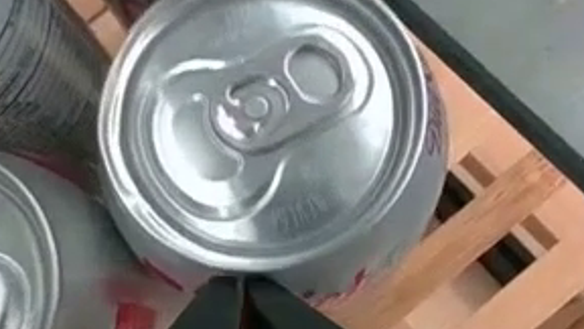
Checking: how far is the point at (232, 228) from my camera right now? Around 0.108 m.
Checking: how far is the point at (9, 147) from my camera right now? Around 0.141 m.
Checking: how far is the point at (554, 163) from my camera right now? Around 0.755 m.
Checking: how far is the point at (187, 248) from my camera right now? Around 0.107 m.
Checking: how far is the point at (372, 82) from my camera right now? Around 0.115 m.
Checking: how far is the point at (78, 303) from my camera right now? Around 0.106 m.
